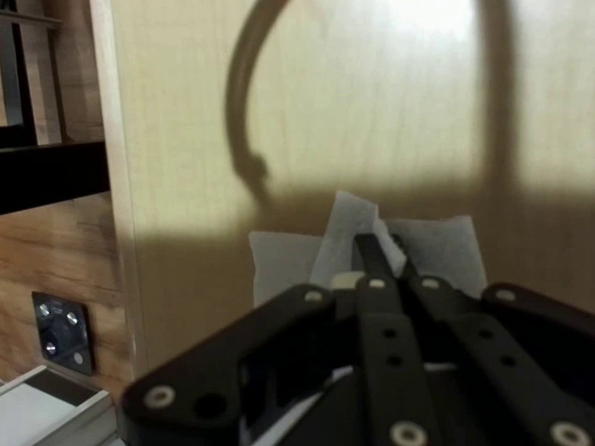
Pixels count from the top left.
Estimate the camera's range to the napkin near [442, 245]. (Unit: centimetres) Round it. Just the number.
16

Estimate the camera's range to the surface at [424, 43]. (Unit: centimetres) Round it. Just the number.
15

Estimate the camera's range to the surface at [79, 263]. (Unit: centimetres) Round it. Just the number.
153

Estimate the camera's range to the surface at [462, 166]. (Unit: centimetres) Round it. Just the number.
16

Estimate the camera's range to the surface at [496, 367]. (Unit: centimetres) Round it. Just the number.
9

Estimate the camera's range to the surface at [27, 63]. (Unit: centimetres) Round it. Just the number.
138

